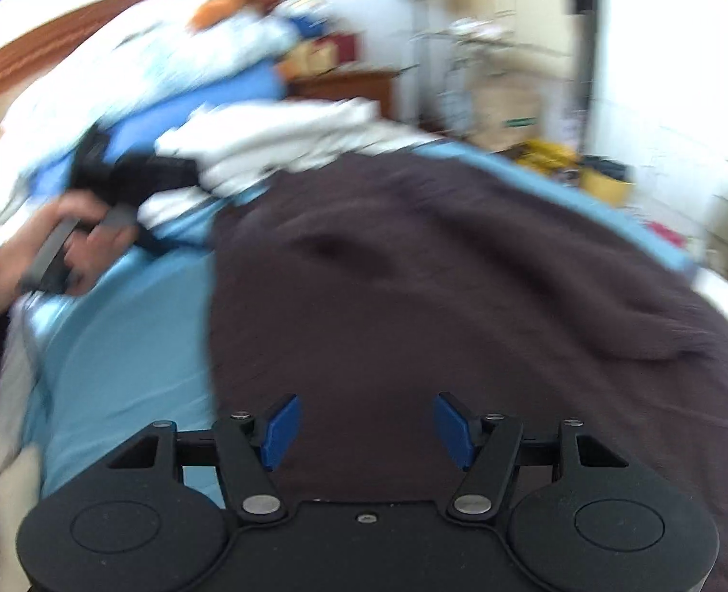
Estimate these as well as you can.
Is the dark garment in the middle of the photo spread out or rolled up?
It is spread out across the bed, with some creases and folds in it.
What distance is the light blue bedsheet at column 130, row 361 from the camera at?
0.246 metres, roughly.
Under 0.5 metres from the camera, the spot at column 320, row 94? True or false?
False
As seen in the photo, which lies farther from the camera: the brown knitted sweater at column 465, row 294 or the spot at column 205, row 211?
The spot at column 205, row 211 is more distant.
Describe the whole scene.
A dark brown piece of clothing lies on a bed with a light blue sheet, with white and blue bedding piled behind it. On the left a hand holds a black device, and the black gripper with blue tips shows along the bottom edge. The background is blurry, with a wooden bedside cabinet, a brown bag and some yellow items near a pale wall.
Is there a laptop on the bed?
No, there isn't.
